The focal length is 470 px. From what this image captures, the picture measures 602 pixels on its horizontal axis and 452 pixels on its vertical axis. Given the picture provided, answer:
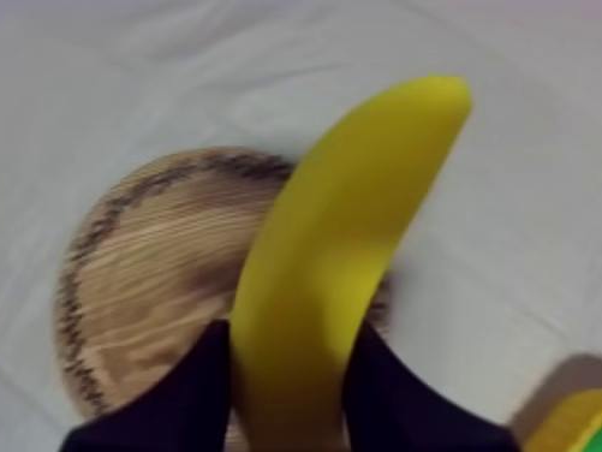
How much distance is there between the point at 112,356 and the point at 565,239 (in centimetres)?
43.5

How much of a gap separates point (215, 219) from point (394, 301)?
0.170 meters

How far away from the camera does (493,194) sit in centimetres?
40.2

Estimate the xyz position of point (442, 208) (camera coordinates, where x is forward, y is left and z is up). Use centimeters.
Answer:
(40.2, -12.5, 1.6)

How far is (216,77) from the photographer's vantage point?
16.80 inches

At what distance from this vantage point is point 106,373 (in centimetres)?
38.6

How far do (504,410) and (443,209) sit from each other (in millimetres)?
193

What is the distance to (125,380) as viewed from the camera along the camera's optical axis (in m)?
0.386

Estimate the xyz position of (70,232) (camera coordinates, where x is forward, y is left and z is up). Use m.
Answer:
(0.409, 0.221, -0.006)

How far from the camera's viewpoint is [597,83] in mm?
415

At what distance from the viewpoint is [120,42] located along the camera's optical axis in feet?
1.435

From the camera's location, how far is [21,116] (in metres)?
0.430

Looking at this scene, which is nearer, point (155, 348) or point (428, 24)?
point (155, 348)

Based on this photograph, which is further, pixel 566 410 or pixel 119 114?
pixel 119 114

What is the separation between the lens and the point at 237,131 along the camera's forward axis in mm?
418

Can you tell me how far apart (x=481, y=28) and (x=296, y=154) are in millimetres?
237

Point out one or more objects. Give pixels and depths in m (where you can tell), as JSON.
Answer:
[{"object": "round wooden board", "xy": [148, 277], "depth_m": 0.400}, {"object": "yellow banana", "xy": [340, 241]}]

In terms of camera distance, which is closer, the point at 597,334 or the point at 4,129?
the point at 597,334
